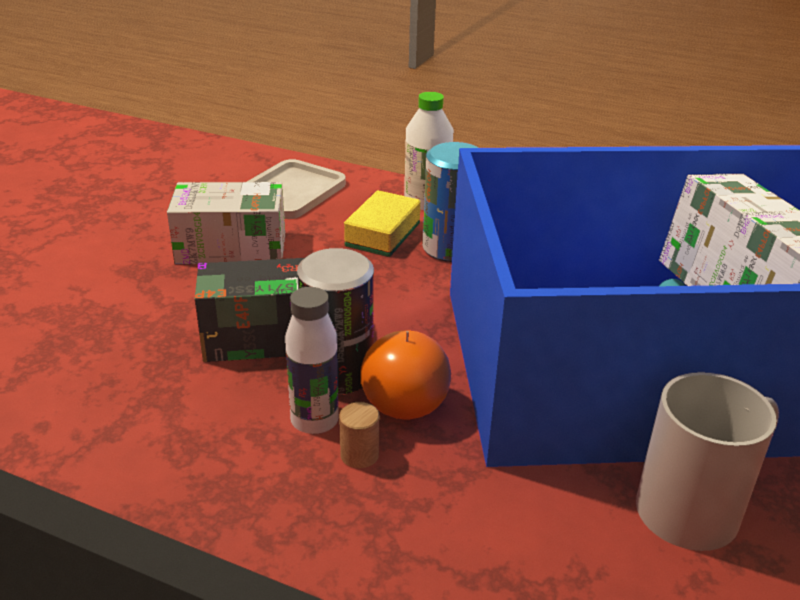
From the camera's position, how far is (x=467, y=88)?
333.5cm

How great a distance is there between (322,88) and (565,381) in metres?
2.807

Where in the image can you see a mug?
(698, 469)

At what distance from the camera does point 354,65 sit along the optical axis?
3.529 metres

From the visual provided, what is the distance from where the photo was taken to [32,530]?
0.374 metres

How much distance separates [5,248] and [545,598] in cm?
72.6

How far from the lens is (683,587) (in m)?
0.618

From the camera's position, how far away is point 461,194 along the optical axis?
82.6 centimetres

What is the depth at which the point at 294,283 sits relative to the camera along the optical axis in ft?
2.641

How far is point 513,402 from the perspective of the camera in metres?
0.676

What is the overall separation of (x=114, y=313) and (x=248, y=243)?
6.43 inches

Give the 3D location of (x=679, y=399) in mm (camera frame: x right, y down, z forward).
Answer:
(214, 76, 658)

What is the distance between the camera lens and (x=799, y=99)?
3313 mm

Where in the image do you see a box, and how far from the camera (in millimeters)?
[226, 222], 941 millimeters

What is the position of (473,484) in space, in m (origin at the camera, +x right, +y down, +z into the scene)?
(0.060, 0.150, 0.697)

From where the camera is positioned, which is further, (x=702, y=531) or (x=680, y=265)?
(x=680, y=265)

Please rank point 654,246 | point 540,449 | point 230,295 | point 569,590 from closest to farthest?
point 569,590 < point 540,449 < point 230,295 < point 654,246

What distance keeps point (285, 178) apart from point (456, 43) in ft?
9.362

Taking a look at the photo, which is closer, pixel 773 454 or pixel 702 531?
pixel 702 531
